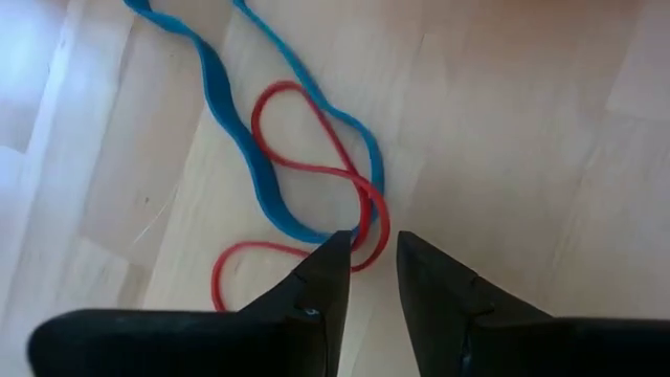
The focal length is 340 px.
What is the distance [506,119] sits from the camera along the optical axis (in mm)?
111

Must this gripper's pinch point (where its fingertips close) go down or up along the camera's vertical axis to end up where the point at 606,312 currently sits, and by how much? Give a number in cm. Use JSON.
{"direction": "down", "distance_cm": 1.8}

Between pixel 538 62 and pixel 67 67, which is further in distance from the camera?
pixel 67 67

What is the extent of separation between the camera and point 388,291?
119 millimetres

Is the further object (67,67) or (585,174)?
(67,67)

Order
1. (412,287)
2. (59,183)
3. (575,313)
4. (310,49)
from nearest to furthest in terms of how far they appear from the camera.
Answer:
(412,287) < (575,313) < (310,49) < (59,183)

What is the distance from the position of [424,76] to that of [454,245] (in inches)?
2.33

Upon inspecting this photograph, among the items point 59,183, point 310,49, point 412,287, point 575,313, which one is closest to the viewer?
point 412,287

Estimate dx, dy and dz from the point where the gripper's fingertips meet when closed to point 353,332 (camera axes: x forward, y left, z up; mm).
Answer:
(12, 5, -31)

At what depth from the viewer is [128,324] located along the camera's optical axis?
0.04 meters

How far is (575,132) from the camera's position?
0.347 ft

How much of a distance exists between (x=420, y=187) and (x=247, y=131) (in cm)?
7.1

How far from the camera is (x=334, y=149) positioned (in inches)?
4.96

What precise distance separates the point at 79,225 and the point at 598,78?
0.21 meters

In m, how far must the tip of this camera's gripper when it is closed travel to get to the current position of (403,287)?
0.02

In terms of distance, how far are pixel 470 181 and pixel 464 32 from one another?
5.1 cm

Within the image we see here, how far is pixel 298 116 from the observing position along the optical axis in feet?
0.43

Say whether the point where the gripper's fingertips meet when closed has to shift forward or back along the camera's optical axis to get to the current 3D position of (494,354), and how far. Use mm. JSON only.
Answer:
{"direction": "back", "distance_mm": 62}

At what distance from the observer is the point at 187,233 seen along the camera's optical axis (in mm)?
141

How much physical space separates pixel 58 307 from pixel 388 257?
0.514ft

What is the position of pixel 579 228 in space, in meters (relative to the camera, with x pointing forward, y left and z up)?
(0.104, -0.075, -0.011)

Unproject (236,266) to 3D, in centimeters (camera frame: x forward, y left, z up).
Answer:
(13.4, 4.1, -3.0)

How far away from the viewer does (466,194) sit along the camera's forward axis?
0.11 metres

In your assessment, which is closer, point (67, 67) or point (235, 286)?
point (235, 286)

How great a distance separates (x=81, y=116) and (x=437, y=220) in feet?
0.55

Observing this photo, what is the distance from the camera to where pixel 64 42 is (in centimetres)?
16.3

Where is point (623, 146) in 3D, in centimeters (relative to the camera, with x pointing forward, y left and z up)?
(10.2, -8.7, 1.4)
